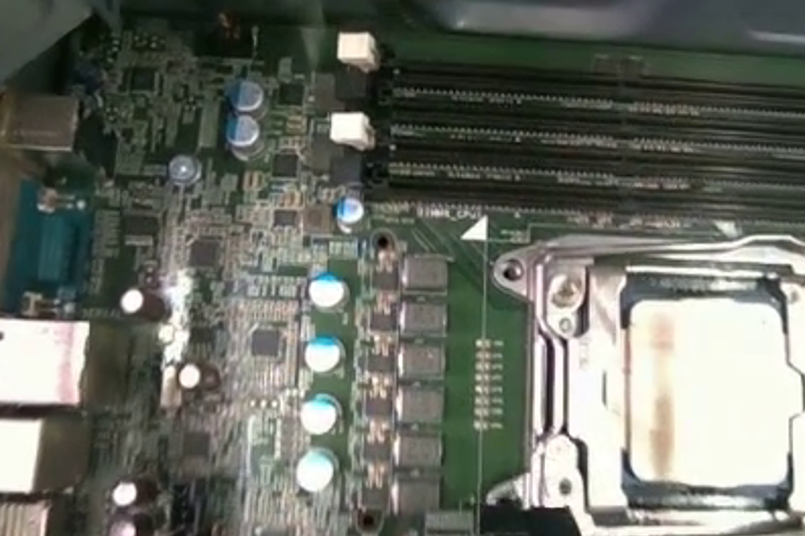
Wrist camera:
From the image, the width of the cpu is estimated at 1.8 inches.
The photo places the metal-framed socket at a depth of 7.6 inches.
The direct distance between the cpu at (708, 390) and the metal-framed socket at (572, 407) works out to 1.3 inches.
